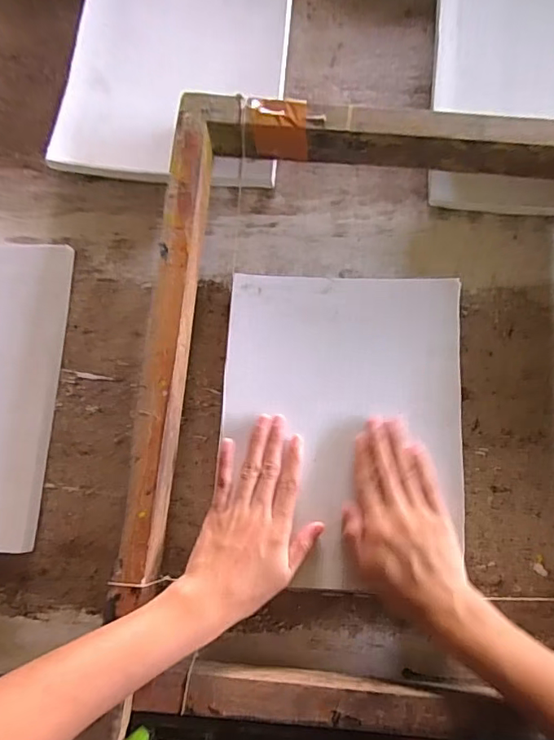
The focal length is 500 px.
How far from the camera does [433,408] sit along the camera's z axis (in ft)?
1.366

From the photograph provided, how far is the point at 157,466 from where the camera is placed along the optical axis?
38.1 cm

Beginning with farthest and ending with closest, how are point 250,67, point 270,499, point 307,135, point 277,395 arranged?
point 250,67, point 307,135, point 277,395, point 270,499

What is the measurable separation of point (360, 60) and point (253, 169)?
0.176 meters

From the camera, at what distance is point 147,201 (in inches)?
20.34

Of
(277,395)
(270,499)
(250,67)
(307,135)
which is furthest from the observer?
(250,67)

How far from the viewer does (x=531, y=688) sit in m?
0.284

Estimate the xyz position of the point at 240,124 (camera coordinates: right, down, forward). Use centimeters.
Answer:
(-3.1, -21.3, 48.8)

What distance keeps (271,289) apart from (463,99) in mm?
271

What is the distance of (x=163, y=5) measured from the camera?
57.3 cm

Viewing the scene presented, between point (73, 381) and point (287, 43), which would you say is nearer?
point (73, 381)

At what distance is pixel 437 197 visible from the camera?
499 mm

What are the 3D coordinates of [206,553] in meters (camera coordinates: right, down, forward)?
(-0.053, 0.141, 0.364)

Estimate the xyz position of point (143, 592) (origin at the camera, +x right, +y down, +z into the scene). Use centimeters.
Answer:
(-9.8, 16.6, 35.2)

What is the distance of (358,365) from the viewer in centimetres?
44.4

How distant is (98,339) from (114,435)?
0.300ft

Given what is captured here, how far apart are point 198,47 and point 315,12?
0.132 m

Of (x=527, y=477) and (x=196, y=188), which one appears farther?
(x=196, y=188)

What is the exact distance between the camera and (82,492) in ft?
1.400

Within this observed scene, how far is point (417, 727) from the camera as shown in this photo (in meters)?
0.309

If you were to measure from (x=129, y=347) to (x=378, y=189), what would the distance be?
282 mm

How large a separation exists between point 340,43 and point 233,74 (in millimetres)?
122
